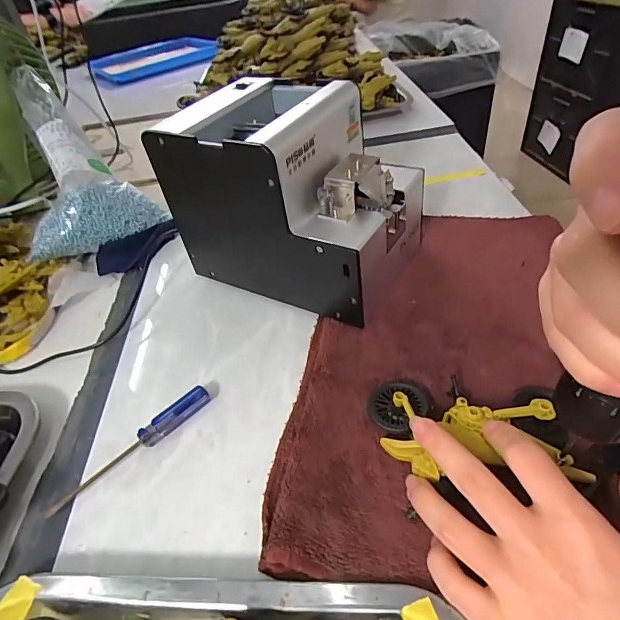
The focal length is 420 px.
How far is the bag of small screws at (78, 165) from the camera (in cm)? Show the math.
Edges: (31, 67), (31, 259)
Physical span across the line of sight ≈ 21.4 cm
Span in pixels = 259 - 67 = 192 px
Distance = focal length · physical span / span in pixels = 420 · 21.4 / 192 = 46.8 cm
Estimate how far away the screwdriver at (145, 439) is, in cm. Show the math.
Edges: (44, 514), (209, 391)
Physical span across the line of sight ≈ 13.8 cm
Span in pixels = √((209 - 44)² + (514 - 391)²) = 206 px
Distance = focal length · physical span / span in pixels = 420 · 13.8 / 206 = 28.1 cm
